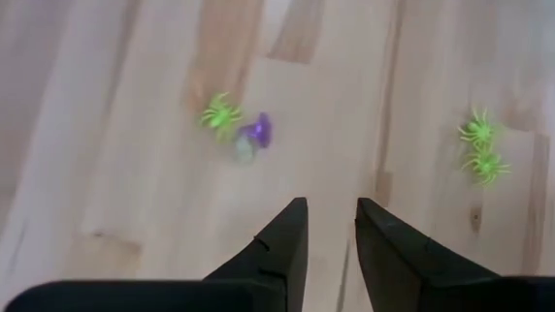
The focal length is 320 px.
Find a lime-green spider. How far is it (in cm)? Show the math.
Pixel: (220, 115)
Opposite edges: (208, 106), (233, 124)
Span in the image = sqrt((233 - 208)^2 + (124 - 106)^2) = 31 px
Physical span ≈ 2.1 cm
Distance from the camera = focal length * physical span / span in the image = 320 * 2.1 / 31 = 21.7 cm
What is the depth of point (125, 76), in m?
0.216
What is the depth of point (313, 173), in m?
0.213
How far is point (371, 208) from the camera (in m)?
0.096
